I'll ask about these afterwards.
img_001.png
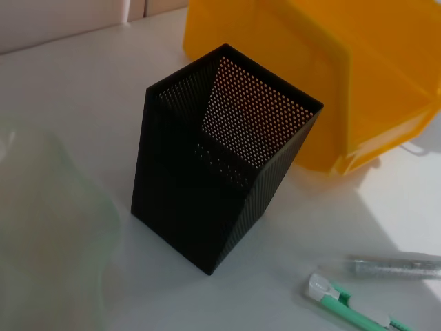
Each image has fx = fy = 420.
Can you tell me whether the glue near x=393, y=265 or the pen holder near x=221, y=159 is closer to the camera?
the pen holder

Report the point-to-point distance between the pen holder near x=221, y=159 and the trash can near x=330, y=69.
11.7 cm

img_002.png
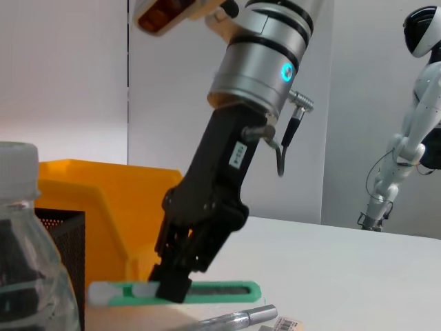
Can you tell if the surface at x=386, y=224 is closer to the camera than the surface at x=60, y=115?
no

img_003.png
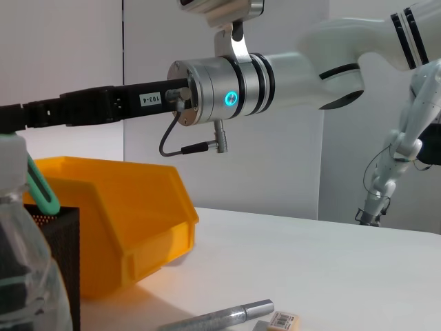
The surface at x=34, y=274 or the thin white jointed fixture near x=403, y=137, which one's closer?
the surface at x=34, y=274

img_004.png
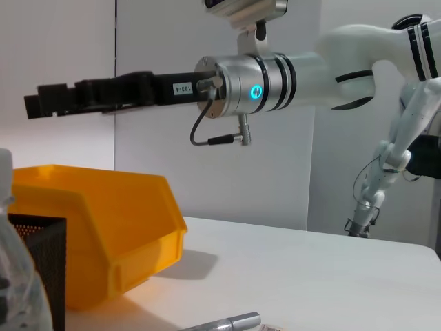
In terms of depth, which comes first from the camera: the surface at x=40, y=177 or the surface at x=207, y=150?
the surface at x=40, y=177

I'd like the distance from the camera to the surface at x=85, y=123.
76.4 cm

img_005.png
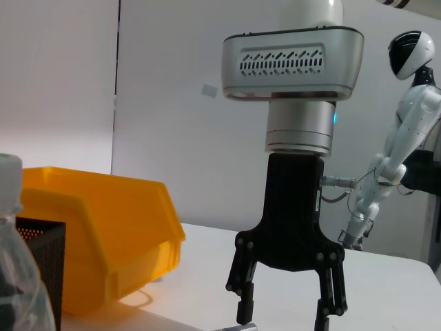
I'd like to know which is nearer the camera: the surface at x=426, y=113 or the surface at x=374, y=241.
the surface at x=426, y=113

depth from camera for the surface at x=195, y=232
75.0 cm

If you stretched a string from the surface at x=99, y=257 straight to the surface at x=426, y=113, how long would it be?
162.5 cm

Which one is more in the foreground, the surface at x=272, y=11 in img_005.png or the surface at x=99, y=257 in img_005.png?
the surface at x=99, y=257 in img_005.png

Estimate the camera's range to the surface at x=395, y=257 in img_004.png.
61.8 cm

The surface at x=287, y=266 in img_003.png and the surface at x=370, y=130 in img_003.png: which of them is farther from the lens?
the surface at x=370, y=130 in img_003.png

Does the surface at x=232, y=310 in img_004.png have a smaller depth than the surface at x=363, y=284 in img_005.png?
yes

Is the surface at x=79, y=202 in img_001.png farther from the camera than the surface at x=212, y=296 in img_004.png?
no

